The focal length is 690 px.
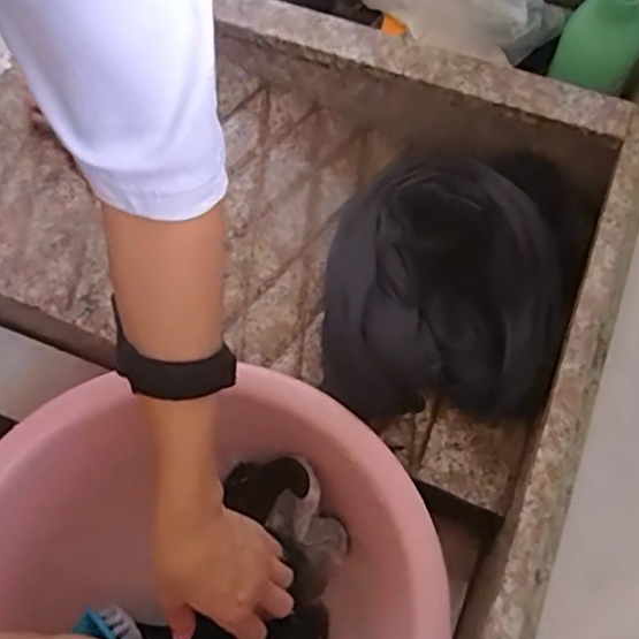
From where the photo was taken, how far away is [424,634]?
46.1 cm

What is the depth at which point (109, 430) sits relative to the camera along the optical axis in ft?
1.909

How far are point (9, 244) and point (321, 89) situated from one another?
0.968ft

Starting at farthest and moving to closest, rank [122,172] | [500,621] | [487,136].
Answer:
[487,136]
[500,621]
[122,172]

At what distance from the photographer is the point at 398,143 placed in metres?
0.633

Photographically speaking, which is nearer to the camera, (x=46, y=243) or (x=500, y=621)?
(x=500, y=621)

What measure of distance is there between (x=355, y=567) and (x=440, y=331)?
198 millimetres

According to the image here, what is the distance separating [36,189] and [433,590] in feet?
1.423

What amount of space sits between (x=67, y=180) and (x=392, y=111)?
0.281 meters

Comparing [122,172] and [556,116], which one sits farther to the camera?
[556,116]

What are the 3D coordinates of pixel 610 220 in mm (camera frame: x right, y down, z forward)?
(209, -70, 498)

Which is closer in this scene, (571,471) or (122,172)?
(122,172)

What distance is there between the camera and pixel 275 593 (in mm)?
490

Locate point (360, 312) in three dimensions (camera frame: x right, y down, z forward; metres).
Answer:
(0.031, -0.004, 0.510)

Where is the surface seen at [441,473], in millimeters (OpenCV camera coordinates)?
(96, 121, 537)

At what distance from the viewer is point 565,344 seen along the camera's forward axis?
1.510ft

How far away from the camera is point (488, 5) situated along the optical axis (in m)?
0.669

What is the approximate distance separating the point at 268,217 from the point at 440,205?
0.145 m

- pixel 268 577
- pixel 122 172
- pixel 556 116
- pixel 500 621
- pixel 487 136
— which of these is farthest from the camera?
pixel 487 136

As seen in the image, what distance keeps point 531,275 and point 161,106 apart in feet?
1.055

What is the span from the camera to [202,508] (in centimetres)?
43.6

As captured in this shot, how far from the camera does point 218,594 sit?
1.459 ft

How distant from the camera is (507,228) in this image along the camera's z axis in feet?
1.753
